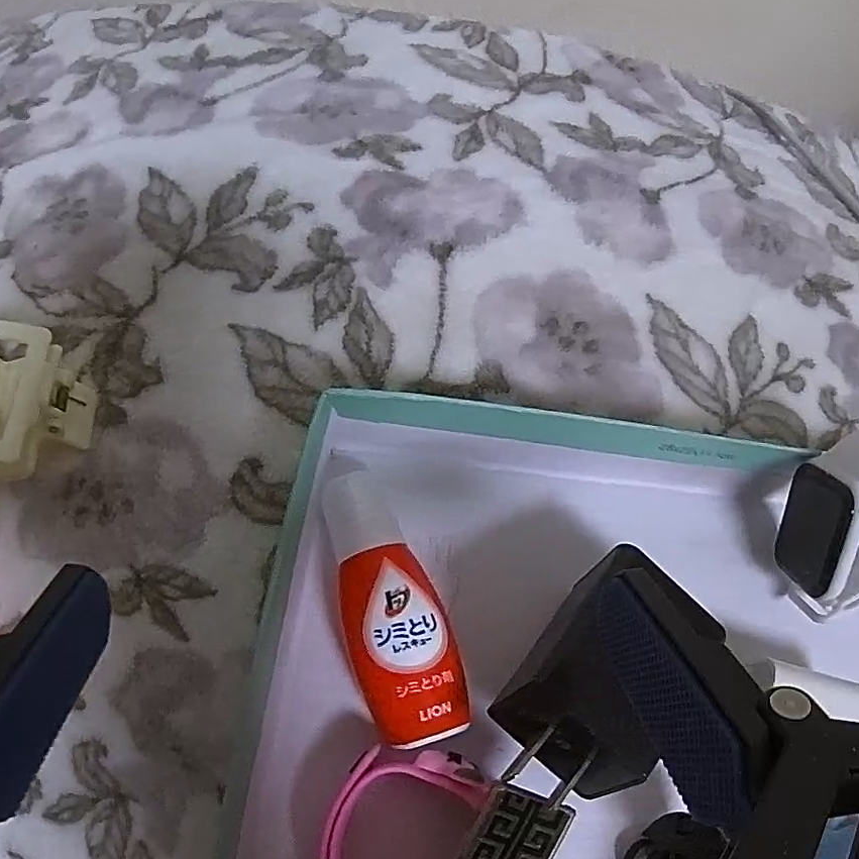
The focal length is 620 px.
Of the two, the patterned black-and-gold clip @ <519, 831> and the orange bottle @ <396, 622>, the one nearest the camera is the patterned black-and-gold clip.
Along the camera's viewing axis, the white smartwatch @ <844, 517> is 0.13m out.
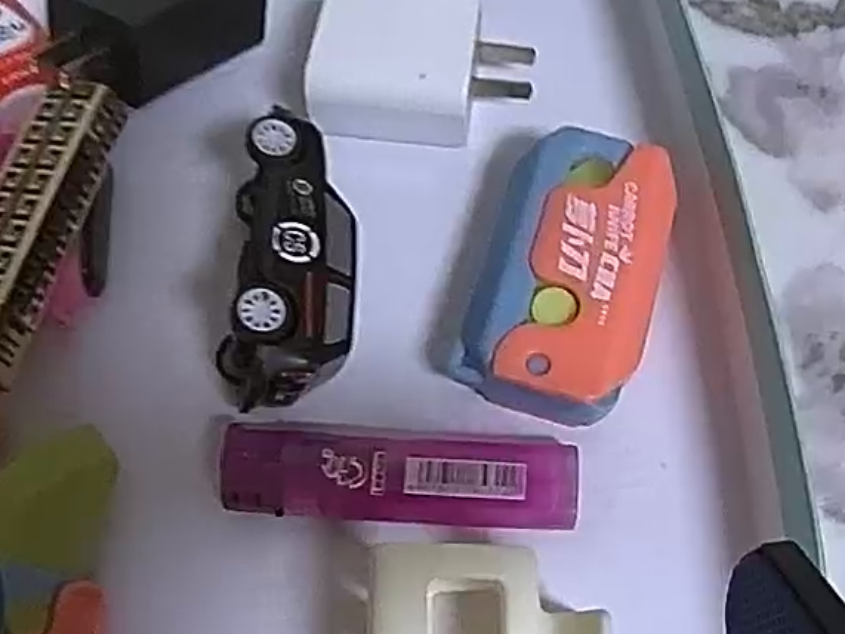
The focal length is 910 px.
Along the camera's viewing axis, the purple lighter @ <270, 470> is 0.20m out.
